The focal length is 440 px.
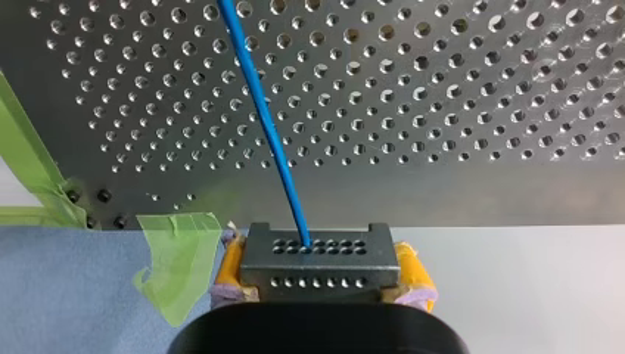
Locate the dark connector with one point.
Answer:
[317,257]

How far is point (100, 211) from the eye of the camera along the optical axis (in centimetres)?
38.0

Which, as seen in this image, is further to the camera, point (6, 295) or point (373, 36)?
point (6, 295)

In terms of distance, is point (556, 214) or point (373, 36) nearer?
point (373, 36)

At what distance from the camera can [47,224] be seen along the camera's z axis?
0.41 metres

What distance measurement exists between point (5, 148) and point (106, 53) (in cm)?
13.7

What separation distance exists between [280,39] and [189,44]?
0.191 ft

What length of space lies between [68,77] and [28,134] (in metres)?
0.07

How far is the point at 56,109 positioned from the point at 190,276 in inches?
6.42

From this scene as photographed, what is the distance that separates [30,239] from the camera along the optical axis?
51.1 cm

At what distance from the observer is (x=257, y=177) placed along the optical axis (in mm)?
337

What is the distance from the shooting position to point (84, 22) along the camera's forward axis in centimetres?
27.2

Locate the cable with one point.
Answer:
[260, 111]

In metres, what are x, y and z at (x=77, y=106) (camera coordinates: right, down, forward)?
(-0.166, -0.058, 0.313)

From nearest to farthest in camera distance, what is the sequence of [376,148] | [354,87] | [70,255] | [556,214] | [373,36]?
1. [373,36]
2. [354,87]
3. [376,148]
4. [556,214]
5. [70,255]

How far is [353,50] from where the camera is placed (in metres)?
0.26

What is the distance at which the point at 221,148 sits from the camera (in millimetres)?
323

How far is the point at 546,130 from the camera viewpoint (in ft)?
0.93

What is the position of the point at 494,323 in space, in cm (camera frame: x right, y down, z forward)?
(22.6, 16.9, 56.0)
